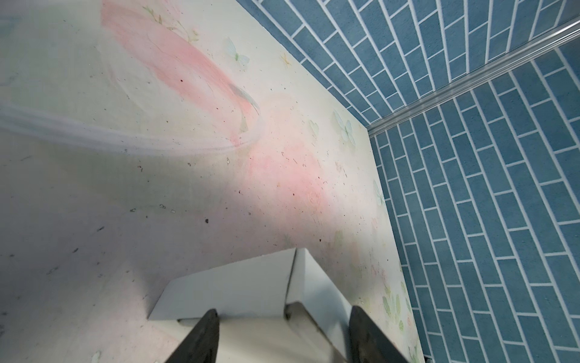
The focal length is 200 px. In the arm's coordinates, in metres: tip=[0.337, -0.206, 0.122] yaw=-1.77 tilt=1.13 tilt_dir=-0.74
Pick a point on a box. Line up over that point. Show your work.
Box: pixel (239, 286)
Spot straight below the gripper: (280, 316)
Gap right in the picture ≈ -0.015 m
Gap up in the picture ≈ 0.012 m
Picture right, in the arm's axes = (cos(yaw), sin(yaw)) = (cos(-1.77), sin(-1.77)) = (-0.198, -0.980)
Picture up, in the arm's axes = (-sin(yaw), cos(yaw)) = (0.980, -0.198)
Move = gap right × picture right + gap up × picture up = -0.015 × (-0.198, -0.980) + 0.012 × (0.980, -0.198) = (0.015, 0.012) m
Target = tip + move = (0.337, -0.206) + (0.015, 0.012) = (0.352, -0.194) m
Length of the move = √(0.015² + 0.012²) = 0.019 m
Lined up before moving (within 0.02 m)? 0.019 < 0.02, so yes
